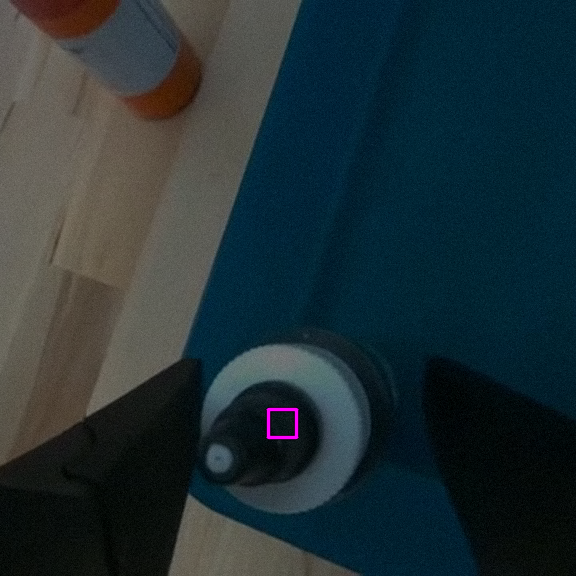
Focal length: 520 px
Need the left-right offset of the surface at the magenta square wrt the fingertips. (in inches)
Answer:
left 0.3 inches
